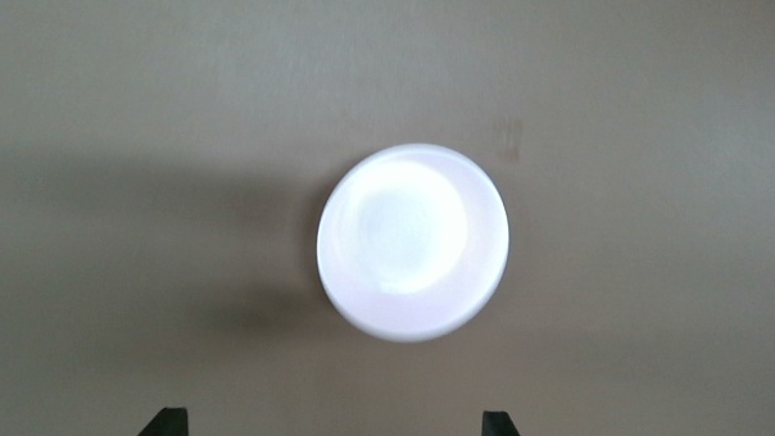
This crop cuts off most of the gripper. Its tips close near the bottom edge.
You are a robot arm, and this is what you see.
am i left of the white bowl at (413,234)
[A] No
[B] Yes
B
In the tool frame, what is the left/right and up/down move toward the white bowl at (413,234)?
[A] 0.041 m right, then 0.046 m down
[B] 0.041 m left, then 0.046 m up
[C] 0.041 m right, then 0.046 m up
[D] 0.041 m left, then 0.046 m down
C
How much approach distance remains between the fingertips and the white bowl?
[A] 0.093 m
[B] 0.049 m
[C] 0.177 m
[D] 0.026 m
C
